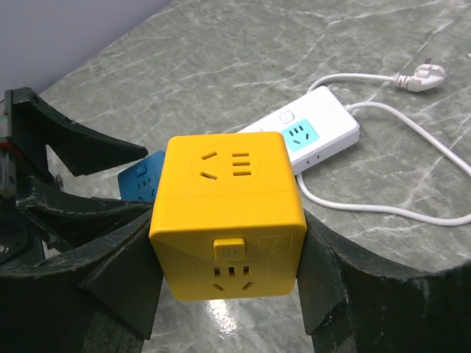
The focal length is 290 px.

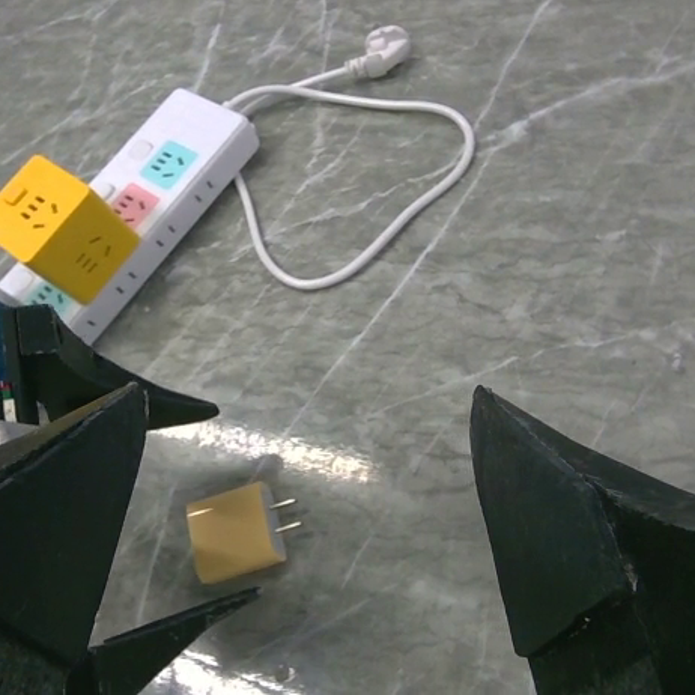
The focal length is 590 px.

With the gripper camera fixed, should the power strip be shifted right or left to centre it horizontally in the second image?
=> right
